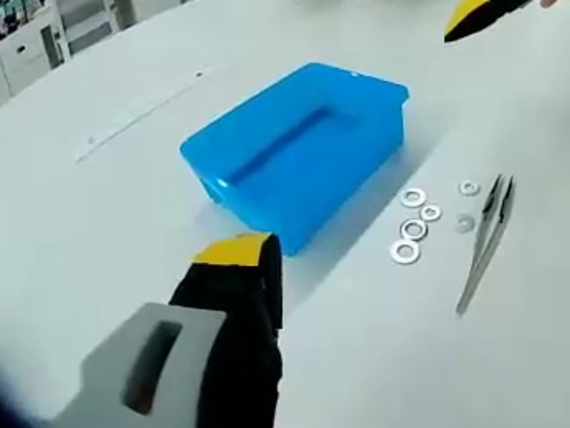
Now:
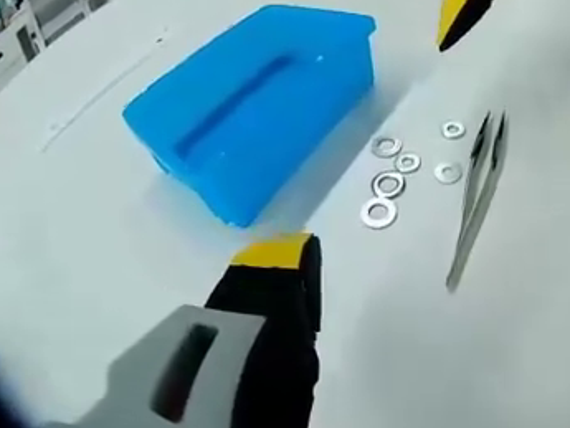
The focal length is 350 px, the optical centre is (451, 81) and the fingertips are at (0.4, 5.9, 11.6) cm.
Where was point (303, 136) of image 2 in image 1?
[344, 185]
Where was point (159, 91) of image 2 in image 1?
[215, 130]
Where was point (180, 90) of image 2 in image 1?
[234, 131]
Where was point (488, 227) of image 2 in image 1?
[492, 268]
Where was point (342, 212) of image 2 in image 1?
[375, 249]
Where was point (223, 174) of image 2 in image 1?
[270, 208]
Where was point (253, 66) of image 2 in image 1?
[297, 116]
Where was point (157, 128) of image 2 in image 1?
[212, 162]
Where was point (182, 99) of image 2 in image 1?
[235, 139]
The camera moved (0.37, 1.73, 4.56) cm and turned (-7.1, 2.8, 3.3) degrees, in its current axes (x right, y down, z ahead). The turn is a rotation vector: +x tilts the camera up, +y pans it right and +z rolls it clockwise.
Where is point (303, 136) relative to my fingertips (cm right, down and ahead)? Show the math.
Match in image 1: (344, 185)
Lens distortion: too large to triangulate
Estimated depth ≈ 19.6 cm
Right of the camera ≈ -9.0 cm
Down from the camera ≈ 3.3 cm
From the fingertips = (right, down, depth) - fingertips = (-9.0, 3.3, 19.6) - (0.4, 5.9, 11.6) = (-9.4, -2.6, 8.0) cm
If I closed now, would that point be between the fingertips? no
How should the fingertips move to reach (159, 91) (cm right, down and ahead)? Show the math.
Match in image 1: (215, 130)
Lens distortion: too large to triangulate
Estimated depth ≈ 18.3 cm
Right of the camera ≈ -20.7 cm
Down from the camera ≈ 0.7 cm
From the fingertips = (right, down, depth) - fingertips = (-20.7, 0.7, 18.3) - (0.4, 5.9, 11.6) = (-21.1, -5.2, 6.7) cm
If I closed now, would that point be between the fingertips? no
